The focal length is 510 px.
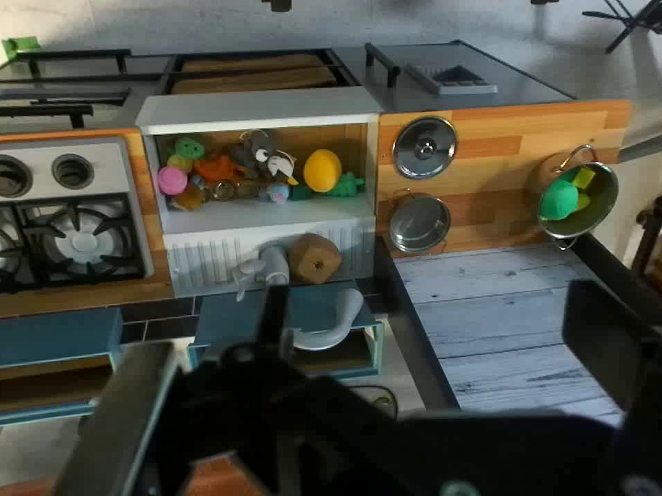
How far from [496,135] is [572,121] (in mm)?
117

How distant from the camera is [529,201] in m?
0.807

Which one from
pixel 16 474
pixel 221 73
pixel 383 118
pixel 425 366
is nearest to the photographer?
pixel 425 366

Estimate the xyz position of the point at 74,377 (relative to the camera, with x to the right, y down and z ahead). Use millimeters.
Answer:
(-348, 175, 698)

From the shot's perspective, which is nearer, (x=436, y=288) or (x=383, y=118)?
(x=383, y=118)

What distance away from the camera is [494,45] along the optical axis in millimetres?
1238

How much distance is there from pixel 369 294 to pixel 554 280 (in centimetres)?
28.9

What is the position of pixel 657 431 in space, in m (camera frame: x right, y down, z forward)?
(0.053, 0.030, 0.080)

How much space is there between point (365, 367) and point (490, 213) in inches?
12.57

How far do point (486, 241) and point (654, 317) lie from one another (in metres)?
0.264

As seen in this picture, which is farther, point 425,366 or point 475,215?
point 475,215

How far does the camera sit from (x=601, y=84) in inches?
52.66

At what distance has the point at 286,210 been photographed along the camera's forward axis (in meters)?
0.795

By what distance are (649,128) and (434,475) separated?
5.485 feet

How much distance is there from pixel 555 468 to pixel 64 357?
0.663 meters

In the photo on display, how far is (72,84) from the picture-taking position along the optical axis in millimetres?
836

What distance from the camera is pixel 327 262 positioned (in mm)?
752

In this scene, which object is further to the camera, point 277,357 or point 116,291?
point 116,291

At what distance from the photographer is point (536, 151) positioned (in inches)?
29.90

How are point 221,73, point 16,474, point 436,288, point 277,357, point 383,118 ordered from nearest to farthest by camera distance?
point 277,357
point 383,118
point 436,288
point 221,73
point 16,474

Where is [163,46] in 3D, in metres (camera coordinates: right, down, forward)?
(-0.367, -0.444, 1.126)

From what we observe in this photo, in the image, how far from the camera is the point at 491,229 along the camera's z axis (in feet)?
2.717

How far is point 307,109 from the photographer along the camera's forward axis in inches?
27.95
